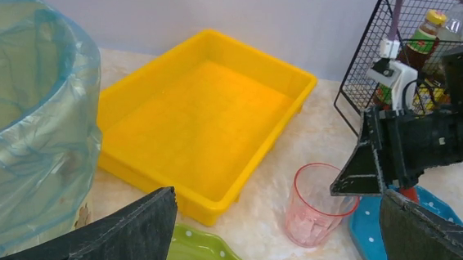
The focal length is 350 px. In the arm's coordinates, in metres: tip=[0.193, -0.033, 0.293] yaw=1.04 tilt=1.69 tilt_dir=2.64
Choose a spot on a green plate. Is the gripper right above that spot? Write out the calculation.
Green plate: at (200, 250)
Spot straight below the gripper: below the image
Error right in the image ≈ -0.028 m
Error up in the image ≈ 0.133 m
Image right, in the arm's axes = (cos(yaw), sin(yaw)) = (cos(1.04), sin(1.04)) = (0.506, 0.862)
Image up, in the arm's axes = (-sin(yaw), cos(yaw)) = (-0.862, 0.506)
Move = error right * image right + error up * image up = -0.028 * (0.506, 0.862) + 0.133 * (-0.862, 0.506) = (-0.129, 0.043) m
New position = tip + move = (0.193, -0.033) + (-0.129, 0.043) = (0.064, 0.010) m
Length of the move = sqrt((-0.129)^2 + 0.043^2) = 0.136 m
Lined up (within 0.02 m)? 0.136 >= 0.02, so no
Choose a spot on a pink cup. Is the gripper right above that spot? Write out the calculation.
Pink cup: at (317, 218)
Spot straight below the gripper: below the image
Error right in the image ≈ 0.099 m
Error up in the image ≈ 0.154 m
Image right, in the arm's axes = (cos(yaw), sin(yaw)) = (cos(1.04), sin(1.04)) = (0.506, 0.862)
Image up, in the arm's axes = (-sin(yaw), cos(yaw)) = (-0.862, 0.506)
Move = error right * image right + error up * image up = 0.099 * (0.506, 0.862) + 0.154 * (-0.862, 0.506) = (-0.083, 0.163) m
New position = tip + move = (0.193, -0.033) + (-0.083, 0.163) = (0.110, 0.130) m
Length of the move = sqrt((-0.083)^2 + 0.163^2) = 0.183 m
Lined up (within 0.02 m)? 0.183 >= 0.02, so no
